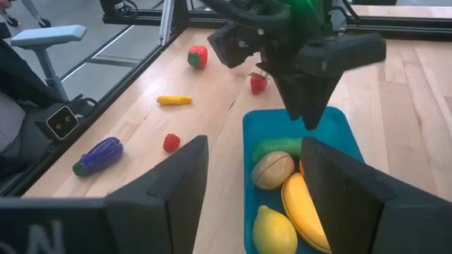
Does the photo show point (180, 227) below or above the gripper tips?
In the photo, point (180, 227) is below the gripper tips.
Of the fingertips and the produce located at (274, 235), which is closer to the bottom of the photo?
The produce located at (274, 235) is nearer the bottom of the photo than the fingertips.
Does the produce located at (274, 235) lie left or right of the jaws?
Right, I think.
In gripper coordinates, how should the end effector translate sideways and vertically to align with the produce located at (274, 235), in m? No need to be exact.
It's 0.03 meters right and 0.14 meters down.
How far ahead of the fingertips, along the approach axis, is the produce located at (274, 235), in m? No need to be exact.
0.09 meters forward.
